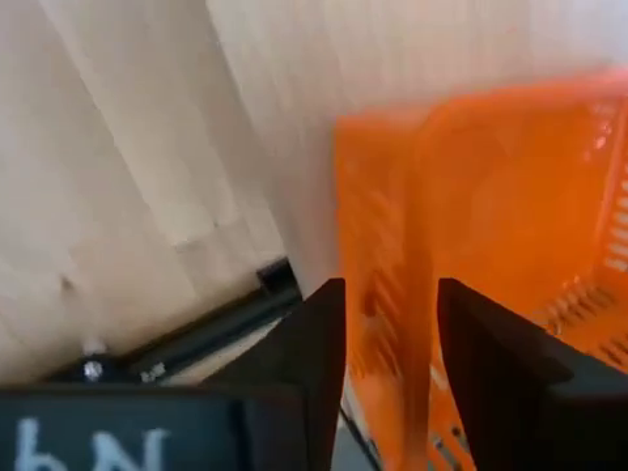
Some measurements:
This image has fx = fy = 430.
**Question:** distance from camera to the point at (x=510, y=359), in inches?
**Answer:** 2.6 inches

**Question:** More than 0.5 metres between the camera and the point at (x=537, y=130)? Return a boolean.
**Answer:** False

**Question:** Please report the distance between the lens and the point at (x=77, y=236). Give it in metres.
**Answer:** 0.234 metres

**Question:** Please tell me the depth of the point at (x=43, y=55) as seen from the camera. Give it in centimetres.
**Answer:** 19.9 centimetres

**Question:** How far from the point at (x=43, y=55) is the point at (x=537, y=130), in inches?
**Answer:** 9.2 inches

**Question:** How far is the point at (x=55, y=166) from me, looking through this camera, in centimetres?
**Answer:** 21.7 centimetres

